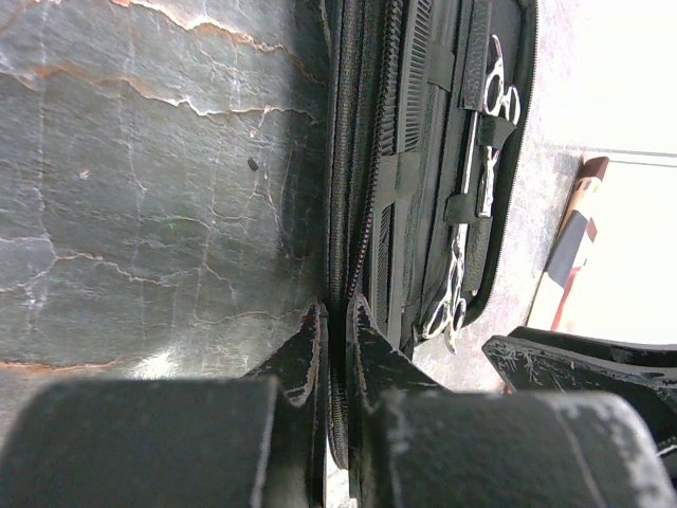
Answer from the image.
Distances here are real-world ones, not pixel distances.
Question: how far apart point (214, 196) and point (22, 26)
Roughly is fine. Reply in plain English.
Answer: About 6 centimeters.

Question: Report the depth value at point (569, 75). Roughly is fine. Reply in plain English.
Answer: 41 centimeters.

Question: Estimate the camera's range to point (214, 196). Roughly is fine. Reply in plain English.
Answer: The depth is 13 centimeters.

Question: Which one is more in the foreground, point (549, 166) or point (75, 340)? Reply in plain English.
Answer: Point (75, 340) is in front.

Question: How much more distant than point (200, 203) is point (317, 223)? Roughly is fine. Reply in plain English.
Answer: Looks like 4 centimeters.

